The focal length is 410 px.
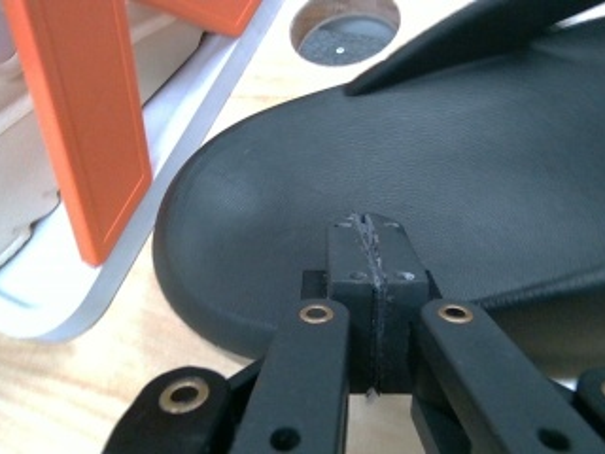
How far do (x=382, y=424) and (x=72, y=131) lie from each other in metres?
0.122

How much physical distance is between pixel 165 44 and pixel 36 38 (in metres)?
0.070

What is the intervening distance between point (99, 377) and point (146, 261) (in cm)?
4.2

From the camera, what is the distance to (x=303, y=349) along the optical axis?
63mm

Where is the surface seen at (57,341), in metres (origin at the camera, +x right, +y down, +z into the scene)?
(-0.086, 0.040, 0.149)

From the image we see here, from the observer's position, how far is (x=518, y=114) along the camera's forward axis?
135 millimetres

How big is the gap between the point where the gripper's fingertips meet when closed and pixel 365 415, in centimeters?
4.9

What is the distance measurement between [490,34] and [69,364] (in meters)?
0.187

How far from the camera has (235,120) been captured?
0.174 metres

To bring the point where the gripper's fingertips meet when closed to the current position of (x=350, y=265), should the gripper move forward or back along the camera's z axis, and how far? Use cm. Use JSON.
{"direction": "back", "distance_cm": 2.8}

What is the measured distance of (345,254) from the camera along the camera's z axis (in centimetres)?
8.8

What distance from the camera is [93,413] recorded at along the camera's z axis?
0.139 metres

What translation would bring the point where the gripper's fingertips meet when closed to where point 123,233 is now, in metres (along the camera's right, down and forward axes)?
(-0.079, -0.004, 0.038)

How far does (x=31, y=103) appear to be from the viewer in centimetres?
13.9

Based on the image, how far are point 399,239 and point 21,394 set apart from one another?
0.143m

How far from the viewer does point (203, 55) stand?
17.9 centimetres

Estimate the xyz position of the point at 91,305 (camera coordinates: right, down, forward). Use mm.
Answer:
(-72, 27, 146)

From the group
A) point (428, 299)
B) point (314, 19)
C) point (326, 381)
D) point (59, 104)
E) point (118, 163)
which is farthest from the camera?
point (314, 19)

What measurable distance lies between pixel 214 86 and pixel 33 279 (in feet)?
0.325

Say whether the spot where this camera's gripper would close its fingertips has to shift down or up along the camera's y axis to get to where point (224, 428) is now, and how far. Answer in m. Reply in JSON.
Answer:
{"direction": "down", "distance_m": 0.020}

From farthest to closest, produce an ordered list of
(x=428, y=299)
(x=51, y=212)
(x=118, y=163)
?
(x=51, y=212)
(x=118, y=163)
(x=428, y=299)

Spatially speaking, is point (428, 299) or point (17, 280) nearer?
point (428, 299)

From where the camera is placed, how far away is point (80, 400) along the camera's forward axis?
14.2 centimetres

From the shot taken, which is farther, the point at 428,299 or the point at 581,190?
the point at 581,190

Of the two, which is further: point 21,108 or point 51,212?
point 51,212

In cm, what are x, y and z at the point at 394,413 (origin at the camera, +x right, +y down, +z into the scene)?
(2.6, 5.4, 11.7)

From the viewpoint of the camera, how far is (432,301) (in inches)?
2.87
